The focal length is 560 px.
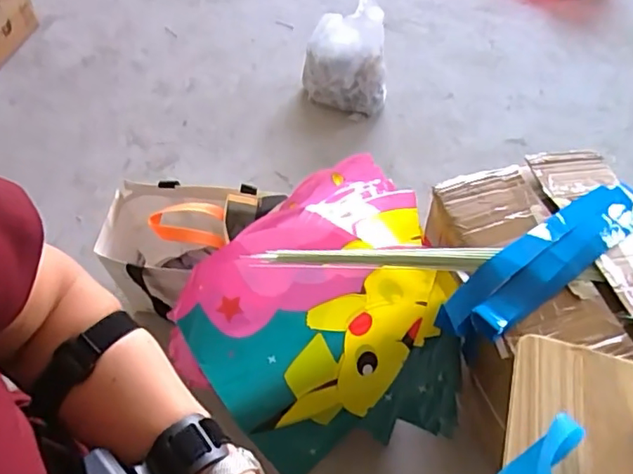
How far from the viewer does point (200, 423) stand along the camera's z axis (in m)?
0.367

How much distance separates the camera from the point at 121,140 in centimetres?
162.8

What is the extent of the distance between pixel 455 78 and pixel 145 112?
96.8cm

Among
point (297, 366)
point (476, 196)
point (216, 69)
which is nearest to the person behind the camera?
point (297, 366)

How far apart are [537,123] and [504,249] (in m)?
0.867

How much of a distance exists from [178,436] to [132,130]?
4.672 ft

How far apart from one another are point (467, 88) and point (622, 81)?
50.1cm

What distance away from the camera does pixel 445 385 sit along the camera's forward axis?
3.312 ft

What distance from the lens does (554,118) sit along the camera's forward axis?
161.4 cm

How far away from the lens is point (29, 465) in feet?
0.906

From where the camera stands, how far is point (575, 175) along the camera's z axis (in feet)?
3.415

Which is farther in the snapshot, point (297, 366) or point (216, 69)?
point (216, 69)

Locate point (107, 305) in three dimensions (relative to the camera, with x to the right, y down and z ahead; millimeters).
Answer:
(-150, 49, 411)

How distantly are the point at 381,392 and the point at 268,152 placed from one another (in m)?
0.817

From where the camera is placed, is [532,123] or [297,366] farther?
[532,123]

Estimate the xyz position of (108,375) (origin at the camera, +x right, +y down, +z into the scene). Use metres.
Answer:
(-0.137, 0.090, 0.379)

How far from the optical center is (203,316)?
3.023ft

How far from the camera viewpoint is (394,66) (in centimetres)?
173.2

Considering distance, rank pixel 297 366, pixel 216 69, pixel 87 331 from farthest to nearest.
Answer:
pixel 216 69
pixel 297 366
pixel 87 331

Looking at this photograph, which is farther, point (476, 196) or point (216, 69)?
point (216, 69)

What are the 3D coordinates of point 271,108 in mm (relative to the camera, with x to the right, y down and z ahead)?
(-133, -384, 1655)

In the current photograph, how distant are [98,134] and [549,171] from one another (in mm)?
1274

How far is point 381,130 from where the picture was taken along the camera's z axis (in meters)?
1.602
